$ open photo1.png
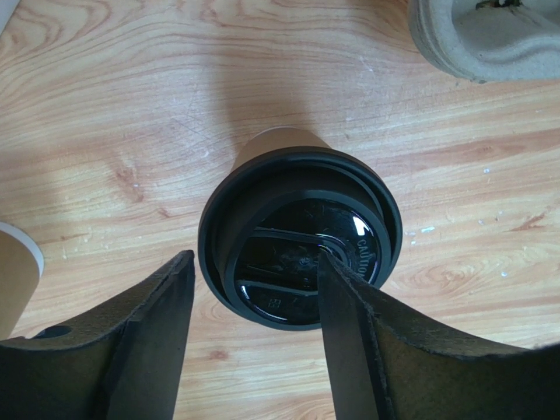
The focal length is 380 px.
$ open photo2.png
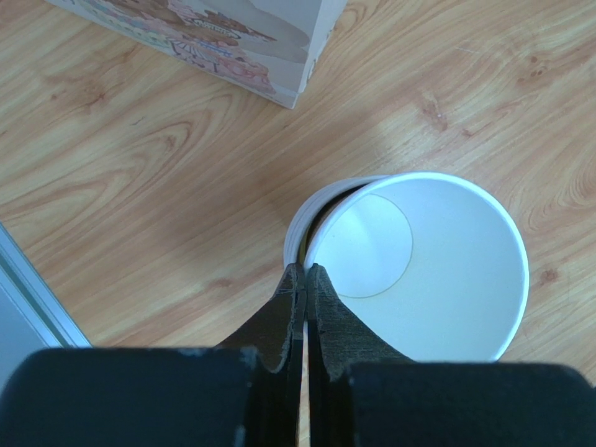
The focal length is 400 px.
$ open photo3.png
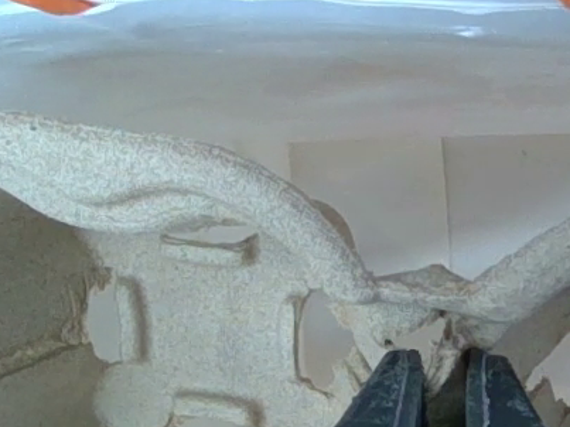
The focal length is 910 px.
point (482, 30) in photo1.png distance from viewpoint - 17.6 centimetres
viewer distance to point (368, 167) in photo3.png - 32.8 centimetres
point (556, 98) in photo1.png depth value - 24.1 centimetres
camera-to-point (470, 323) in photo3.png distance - 13.3 centimetres
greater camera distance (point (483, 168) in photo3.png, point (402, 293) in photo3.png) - point (483, 168) in photo3.png
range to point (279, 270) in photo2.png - 32.1 centimetres
